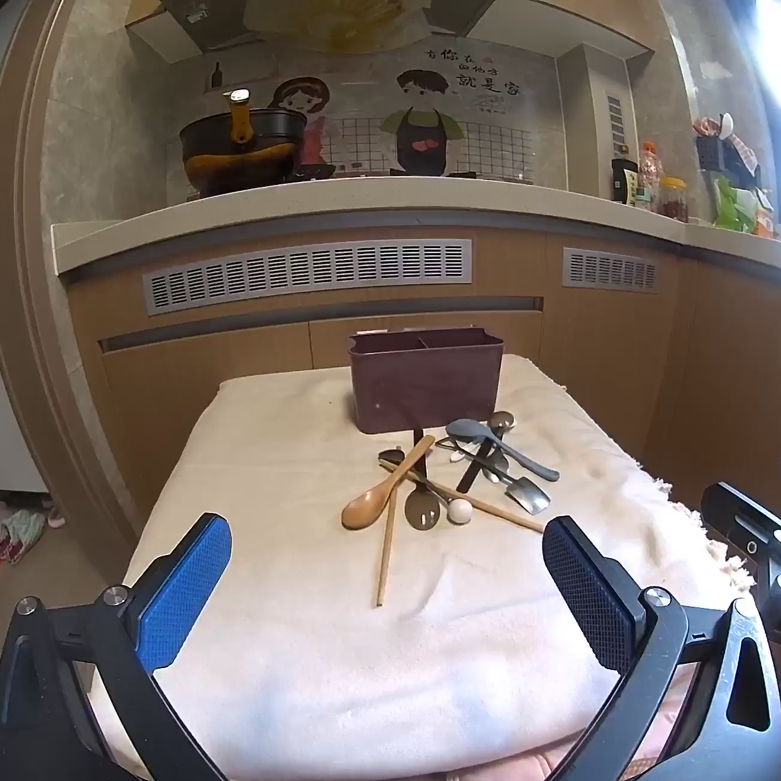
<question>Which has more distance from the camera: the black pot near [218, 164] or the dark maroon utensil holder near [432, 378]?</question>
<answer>the black pot</answer>
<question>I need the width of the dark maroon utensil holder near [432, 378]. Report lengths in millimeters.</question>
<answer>181 mm</answer>
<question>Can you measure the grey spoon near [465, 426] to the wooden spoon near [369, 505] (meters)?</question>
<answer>0.170 m</answer>
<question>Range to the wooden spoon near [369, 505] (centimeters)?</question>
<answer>32.3 cm</answer>
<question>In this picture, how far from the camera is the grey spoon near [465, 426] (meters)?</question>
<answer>0.435 m</answer>
